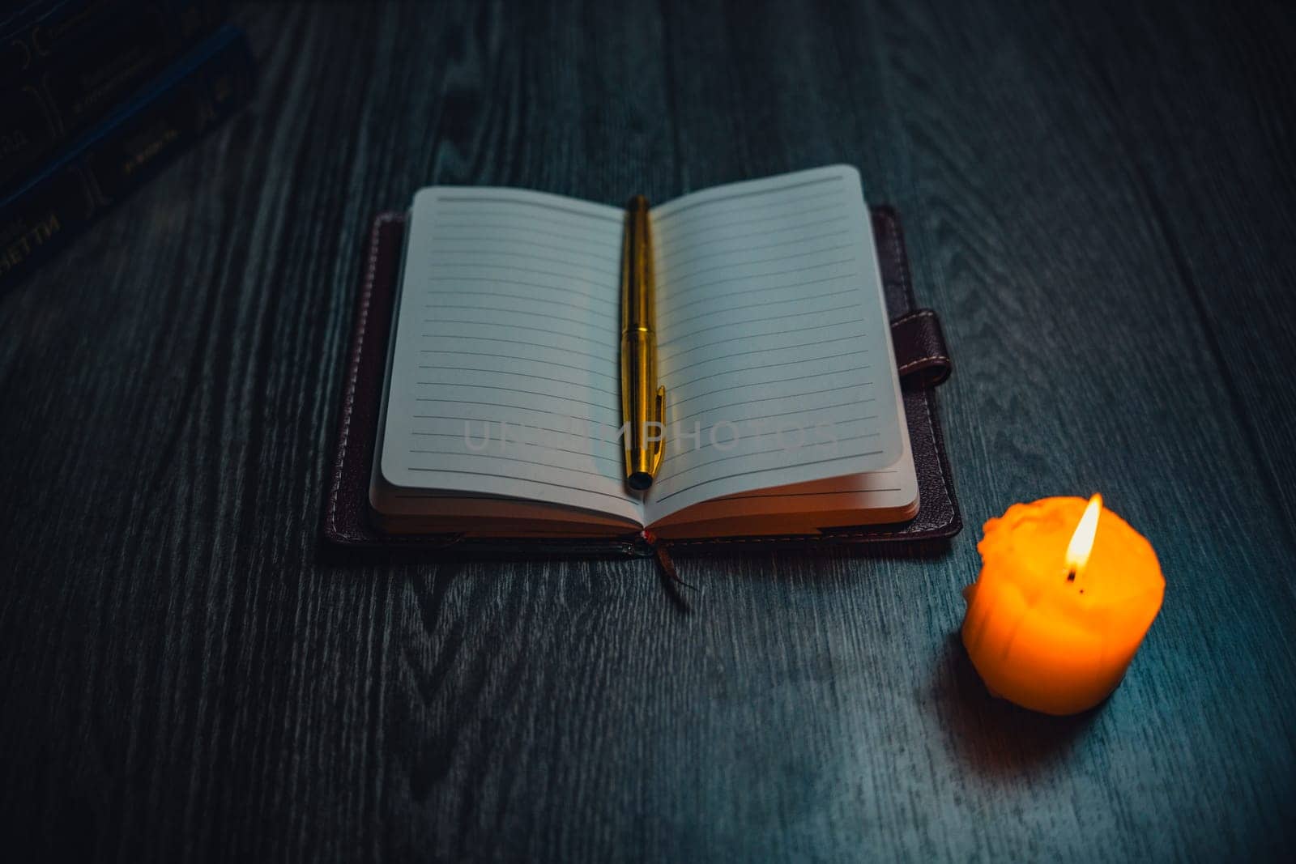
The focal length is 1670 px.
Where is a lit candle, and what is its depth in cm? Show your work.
Location: (1059, 604)
Opposite edges: (1023, 705), (1095, 495)
Size in the image = sqrt((1095 - 1023)**2 + (705 - 495)**2) = 222 px
True size ~ 7.6 cm
Depth = focal length * true size / size in the image = 1670 * 7.6 / 222 = 57.2 cm
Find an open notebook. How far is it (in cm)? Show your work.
Location: (719, 368)
Opposite edges: (389, 376), (891, 356)
Size in the image = sqrt((891 - 389)**2 + (376 - 356)**2) = 502 px
True size ~ 19.6 cm
Depth = focal length * true size / size in the image = 1670 * 19.6 / 502 = 65.2 cm
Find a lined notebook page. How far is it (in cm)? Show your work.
Location: (770, 339)
Opposite edges: (762, 487), (783, 176)
Size in the image = sqrt((783 - 762)**2 + (487 - 176)**2) = 312 px
True size ~ 12.3 cm
Depth = focal length * true size / size in the image = 1670 * 12.3 / 312 = 65.8 cm
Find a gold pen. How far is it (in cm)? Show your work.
Location: (639, 351)
Opposite edges: (637, 196), (645, 488)
Size in the image = sqrt((645 - 637)**2 + (488 - 196)**2) = 292 px
True size ~ 11.5 cm
Depth = focal length * true size / size in the image = 1670 * 11.5 / 292 = 65.8 cm
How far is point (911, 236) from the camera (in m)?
0.749
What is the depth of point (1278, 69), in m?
0.808
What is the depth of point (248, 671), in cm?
61.3
